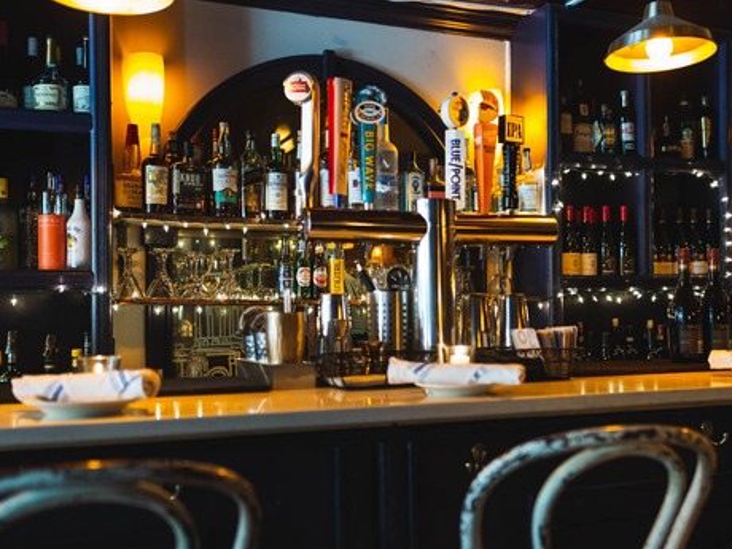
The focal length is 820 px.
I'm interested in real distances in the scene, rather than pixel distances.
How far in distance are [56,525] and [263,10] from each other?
8.99 ft

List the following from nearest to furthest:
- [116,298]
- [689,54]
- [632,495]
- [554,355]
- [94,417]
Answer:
[94,417], [632,495], [554,355], [689,54], [116,298]

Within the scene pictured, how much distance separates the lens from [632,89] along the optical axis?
3.78 metres

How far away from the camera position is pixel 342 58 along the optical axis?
12.0 feet

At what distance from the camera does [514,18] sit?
3916 mm

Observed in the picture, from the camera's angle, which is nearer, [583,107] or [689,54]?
[689,54]

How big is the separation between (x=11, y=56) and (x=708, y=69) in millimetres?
3081

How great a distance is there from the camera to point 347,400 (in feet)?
5.00

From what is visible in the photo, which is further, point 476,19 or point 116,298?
point 476,19

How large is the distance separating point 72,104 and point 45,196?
0.36 meters

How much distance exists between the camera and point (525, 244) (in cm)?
203

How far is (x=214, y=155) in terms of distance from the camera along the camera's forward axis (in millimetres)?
3286

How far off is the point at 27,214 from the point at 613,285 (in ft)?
7.85

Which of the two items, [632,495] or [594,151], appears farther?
[594,151]

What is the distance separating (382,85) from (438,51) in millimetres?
366

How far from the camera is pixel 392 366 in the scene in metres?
1.63

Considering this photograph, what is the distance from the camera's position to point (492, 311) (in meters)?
1.97

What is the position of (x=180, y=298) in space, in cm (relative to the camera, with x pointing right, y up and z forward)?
(-70, -9, 313)

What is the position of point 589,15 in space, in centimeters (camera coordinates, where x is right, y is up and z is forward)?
(99, 114, 360)

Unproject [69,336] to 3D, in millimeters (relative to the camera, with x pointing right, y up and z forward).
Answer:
(-1122, -236, 3158)

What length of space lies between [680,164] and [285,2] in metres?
1.90

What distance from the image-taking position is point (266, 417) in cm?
130

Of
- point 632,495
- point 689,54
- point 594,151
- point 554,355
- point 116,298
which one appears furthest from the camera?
point 594,151
